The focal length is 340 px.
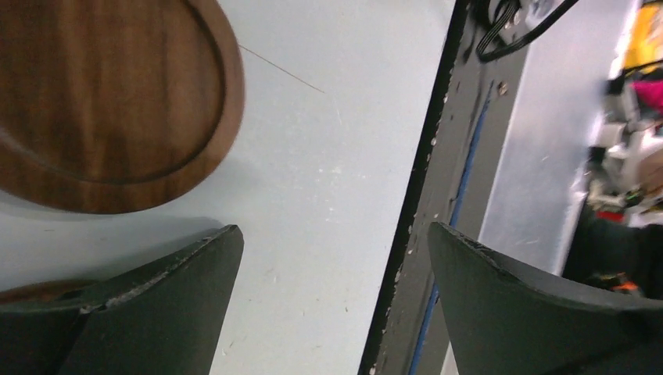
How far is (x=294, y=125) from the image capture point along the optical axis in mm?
164

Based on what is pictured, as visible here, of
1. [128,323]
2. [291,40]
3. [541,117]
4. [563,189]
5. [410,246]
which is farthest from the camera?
[563,189]

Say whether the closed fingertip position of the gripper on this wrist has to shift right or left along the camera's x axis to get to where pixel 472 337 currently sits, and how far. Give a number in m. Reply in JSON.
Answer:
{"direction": "right", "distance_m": 0.043}

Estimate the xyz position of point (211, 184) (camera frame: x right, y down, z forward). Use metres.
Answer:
(-0.052, -0.001, 0.141)

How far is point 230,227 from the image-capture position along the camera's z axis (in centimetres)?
14.3

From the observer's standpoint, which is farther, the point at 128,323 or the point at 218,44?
the point at 218,44

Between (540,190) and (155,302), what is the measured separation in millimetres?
480

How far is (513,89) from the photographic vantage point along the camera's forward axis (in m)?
0.313

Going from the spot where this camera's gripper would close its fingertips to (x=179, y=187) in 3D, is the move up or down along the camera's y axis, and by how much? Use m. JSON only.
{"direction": "up", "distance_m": 0.019}

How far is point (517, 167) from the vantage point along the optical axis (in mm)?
366

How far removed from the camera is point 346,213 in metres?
0.202

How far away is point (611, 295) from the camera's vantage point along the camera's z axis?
69 mm

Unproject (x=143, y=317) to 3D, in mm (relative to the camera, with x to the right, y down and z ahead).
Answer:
(-44, 30, 78)

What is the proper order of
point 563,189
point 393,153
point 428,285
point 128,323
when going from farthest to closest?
point 563,189 > point 428,285 > point 393,153 > point 128,323

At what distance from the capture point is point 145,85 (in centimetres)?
11.1

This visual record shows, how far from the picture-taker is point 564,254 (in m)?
0.620

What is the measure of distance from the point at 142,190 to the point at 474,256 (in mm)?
112

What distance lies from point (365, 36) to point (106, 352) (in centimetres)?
17.7

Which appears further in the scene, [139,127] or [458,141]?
[458,141]

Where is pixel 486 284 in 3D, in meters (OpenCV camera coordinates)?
(0.042, 0.026, 0.091)

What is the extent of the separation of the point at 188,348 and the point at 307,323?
0.106m

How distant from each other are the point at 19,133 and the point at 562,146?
0.560 m

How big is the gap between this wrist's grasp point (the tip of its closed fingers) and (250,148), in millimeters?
51

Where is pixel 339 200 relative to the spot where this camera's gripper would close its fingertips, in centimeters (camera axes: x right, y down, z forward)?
(0.5, -1.2, 4.6)

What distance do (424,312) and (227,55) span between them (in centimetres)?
25.5

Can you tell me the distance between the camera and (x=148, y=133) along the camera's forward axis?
0.115 m
